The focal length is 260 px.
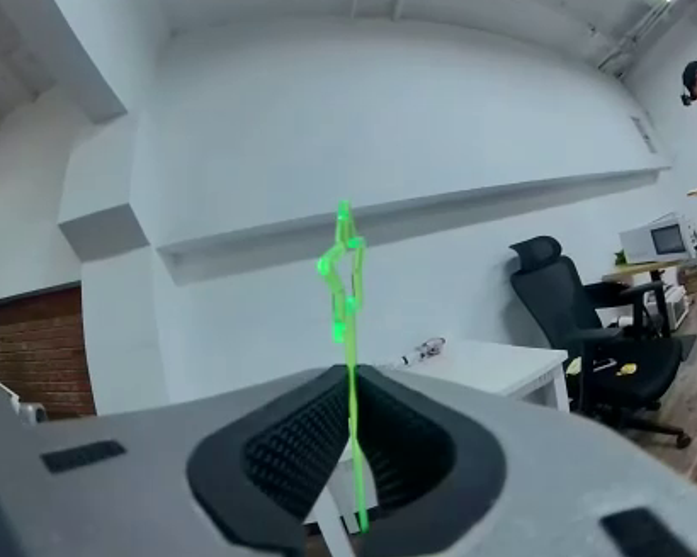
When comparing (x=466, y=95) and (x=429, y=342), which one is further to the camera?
(x=466, y=95)

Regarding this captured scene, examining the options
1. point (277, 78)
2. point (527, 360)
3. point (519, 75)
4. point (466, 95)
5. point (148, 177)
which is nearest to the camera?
point (527, 360)

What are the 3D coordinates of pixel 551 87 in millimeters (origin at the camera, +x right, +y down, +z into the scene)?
(1909, -1707, 1596)

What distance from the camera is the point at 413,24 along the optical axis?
58.22 inches

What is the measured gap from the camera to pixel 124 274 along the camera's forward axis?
92.4 centimetres

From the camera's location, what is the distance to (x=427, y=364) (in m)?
1.045

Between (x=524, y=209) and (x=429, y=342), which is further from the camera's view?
(x=524, y=209)

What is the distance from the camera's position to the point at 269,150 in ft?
3.710

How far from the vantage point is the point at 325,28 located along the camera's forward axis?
1344 millimetres

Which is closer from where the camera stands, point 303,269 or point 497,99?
point 303,269

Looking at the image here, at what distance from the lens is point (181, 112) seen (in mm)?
1105

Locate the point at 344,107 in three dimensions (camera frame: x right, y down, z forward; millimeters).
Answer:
(-25, -942, 1229)

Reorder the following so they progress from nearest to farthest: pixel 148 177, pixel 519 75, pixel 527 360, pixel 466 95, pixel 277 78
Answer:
pixel 527 360, pixel 148 177, pixel 277 78, pixel 466 95, pixel 519 75

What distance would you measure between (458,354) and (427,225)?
696 millimetres

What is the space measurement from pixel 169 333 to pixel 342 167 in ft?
3.646

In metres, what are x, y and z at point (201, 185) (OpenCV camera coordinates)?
(-0.700, -0.422, 1.063)

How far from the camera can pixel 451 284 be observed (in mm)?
1310

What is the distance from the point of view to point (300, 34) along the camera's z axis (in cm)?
130.2

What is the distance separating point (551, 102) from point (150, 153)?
116.29 inches

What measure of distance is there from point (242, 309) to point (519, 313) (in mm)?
1492

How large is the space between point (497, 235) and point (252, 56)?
1926mm

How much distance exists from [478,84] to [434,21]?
87.8cm

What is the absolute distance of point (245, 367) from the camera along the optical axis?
112.6cm
